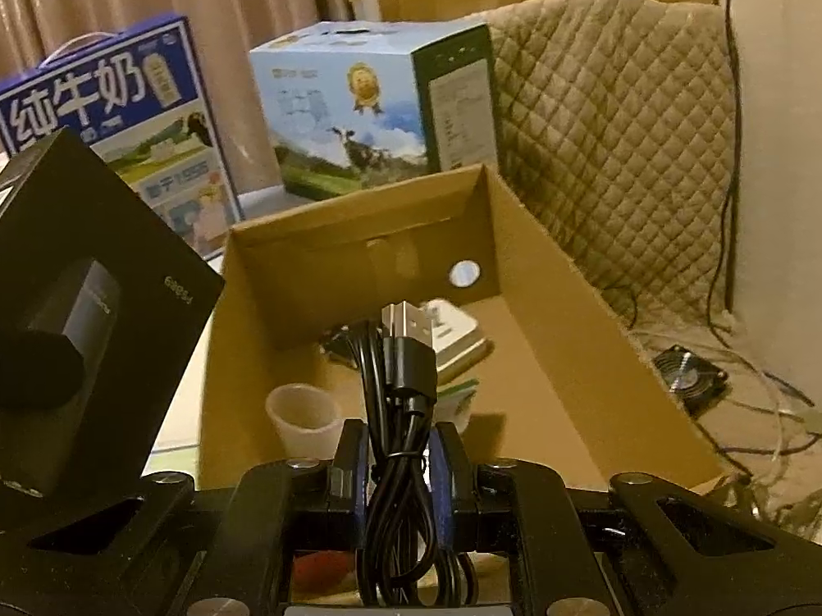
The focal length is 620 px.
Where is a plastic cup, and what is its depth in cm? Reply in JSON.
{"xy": [303, 420], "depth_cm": 39.0}
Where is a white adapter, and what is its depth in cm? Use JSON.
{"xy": [457, 330], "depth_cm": 47.1}
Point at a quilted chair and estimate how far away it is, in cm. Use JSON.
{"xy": [613, 166], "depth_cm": 80.3}
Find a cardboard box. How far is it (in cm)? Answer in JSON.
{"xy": [572, 346], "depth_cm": 37.6}
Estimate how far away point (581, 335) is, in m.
0.352
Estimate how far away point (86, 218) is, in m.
0.161
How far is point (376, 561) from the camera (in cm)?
11.6
